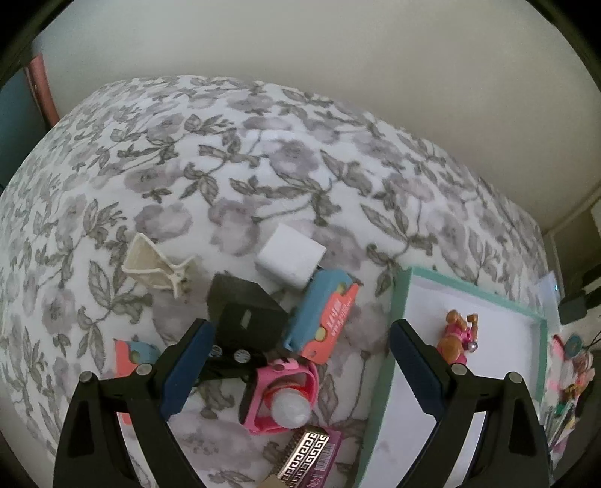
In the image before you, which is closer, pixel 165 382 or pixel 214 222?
pixel 165 382

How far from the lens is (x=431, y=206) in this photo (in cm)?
25.3

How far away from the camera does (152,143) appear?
0.247 meters

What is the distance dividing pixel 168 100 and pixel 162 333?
0.398 m

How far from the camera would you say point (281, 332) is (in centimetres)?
14.1

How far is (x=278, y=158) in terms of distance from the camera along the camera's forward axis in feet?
0.828

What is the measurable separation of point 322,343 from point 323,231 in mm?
107

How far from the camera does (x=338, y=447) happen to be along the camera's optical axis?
0.435 ft

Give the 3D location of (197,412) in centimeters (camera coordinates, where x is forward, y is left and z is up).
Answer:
(13.8, 8.0, -12.1)

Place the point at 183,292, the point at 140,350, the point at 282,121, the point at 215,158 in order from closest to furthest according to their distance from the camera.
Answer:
the point at 140,350
the point at 183,292
the point at 215,158
the point at 282,121

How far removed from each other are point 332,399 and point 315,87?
0.485m

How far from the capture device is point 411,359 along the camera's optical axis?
82 millimetres

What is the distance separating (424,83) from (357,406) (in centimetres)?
48.0

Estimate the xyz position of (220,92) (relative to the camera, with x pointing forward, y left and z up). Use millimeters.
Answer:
(317, 142, 298)

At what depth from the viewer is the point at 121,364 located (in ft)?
0.409

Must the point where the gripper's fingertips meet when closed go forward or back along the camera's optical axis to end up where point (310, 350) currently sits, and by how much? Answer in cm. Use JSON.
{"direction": "forward", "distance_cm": 1.8}

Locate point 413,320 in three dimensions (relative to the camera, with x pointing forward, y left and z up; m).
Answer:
(0.191, -0.106, -0.058)

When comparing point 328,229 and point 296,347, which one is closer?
point 296,347

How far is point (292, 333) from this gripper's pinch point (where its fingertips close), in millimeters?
24

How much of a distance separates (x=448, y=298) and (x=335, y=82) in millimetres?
405

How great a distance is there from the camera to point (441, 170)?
301mm

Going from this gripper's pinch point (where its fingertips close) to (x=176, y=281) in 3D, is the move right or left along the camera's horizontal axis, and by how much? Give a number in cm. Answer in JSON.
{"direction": "left", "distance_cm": 8.8}

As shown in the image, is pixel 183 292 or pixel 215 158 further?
pixel 215 158

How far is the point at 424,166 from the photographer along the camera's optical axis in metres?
0.294

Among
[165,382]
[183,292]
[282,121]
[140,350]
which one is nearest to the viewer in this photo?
[165,382]

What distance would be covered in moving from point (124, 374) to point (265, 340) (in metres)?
0.119

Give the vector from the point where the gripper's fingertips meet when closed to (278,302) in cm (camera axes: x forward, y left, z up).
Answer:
(5.6, 1.7, -0.2)
